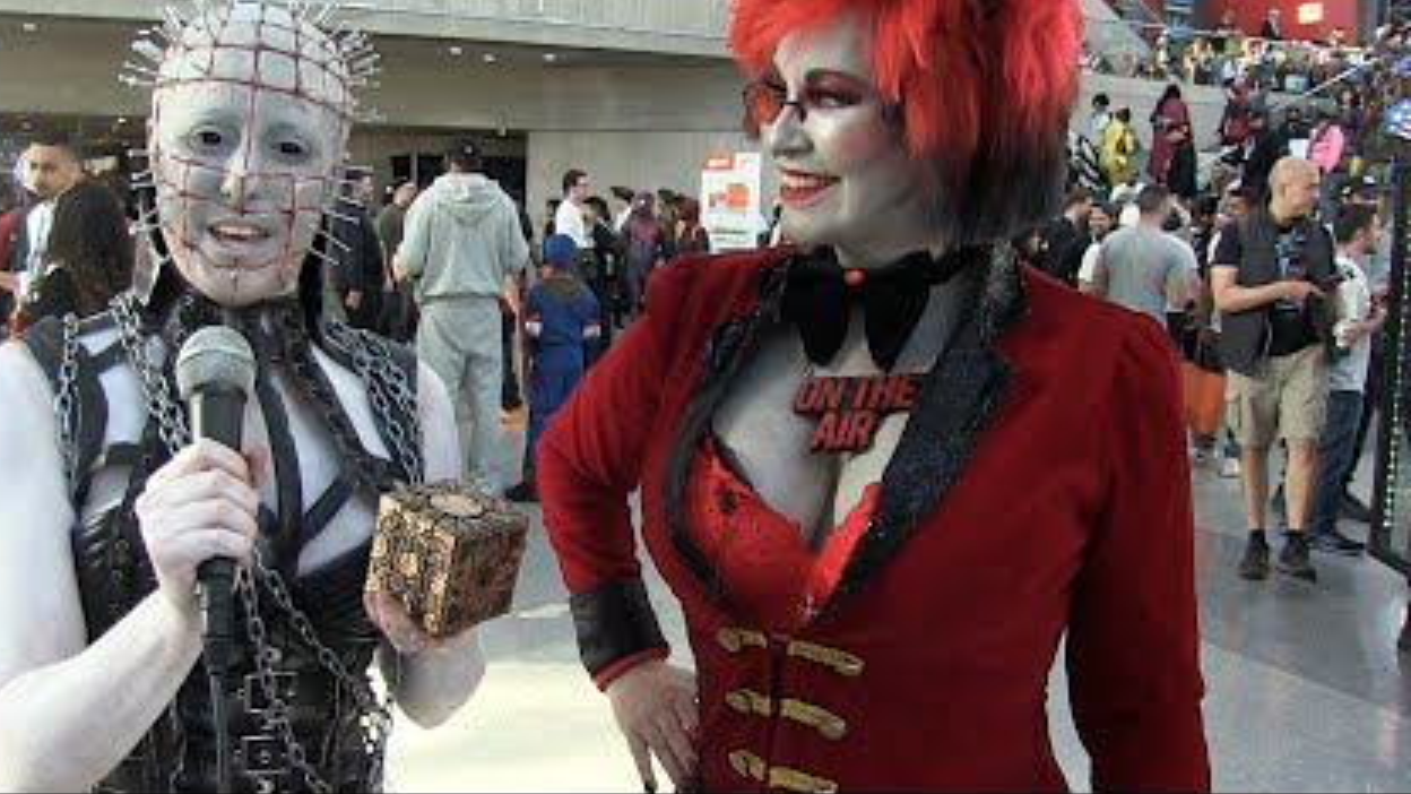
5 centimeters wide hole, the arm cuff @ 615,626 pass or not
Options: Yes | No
No
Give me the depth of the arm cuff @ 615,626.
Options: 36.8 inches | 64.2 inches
64.2 inches
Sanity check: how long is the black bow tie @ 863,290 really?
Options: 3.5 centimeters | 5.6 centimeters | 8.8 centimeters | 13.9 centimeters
13.9 centimeters
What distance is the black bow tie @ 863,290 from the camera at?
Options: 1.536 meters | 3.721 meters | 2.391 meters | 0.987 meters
1.536 meters
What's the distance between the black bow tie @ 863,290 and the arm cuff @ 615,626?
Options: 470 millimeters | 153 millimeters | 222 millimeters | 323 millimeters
323 millimeters
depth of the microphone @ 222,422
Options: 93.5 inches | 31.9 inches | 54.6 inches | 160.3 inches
54.6 inches
